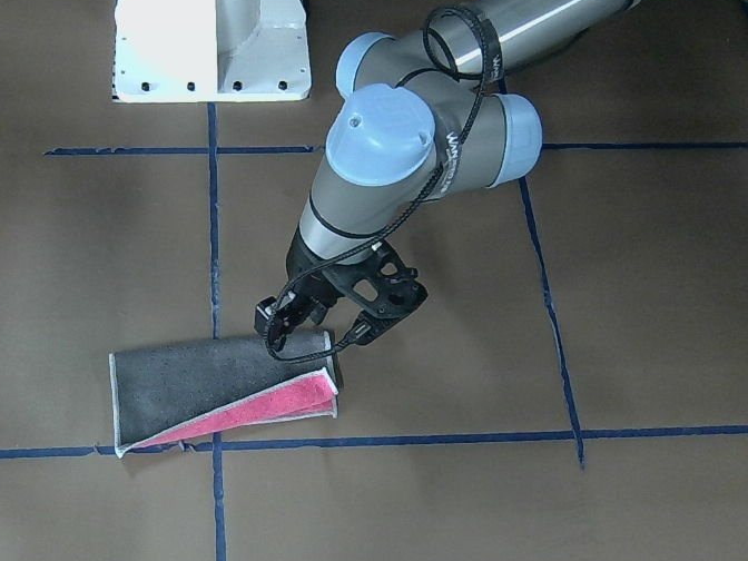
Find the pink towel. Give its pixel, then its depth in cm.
(167, 393), 85.0 cm
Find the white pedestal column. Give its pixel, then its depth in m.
(193, 23), 1.005 m
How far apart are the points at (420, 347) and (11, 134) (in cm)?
59.0
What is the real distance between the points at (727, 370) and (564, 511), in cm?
27.8
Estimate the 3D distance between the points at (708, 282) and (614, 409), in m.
0.225
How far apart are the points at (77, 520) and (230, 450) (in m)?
0.175
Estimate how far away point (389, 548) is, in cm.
79.8
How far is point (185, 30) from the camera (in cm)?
102.2
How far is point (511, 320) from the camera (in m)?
0.916
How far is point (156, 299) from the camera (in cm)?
90.3
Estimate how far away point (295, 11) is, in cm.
105.9
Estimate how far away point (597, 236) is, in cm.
96.8
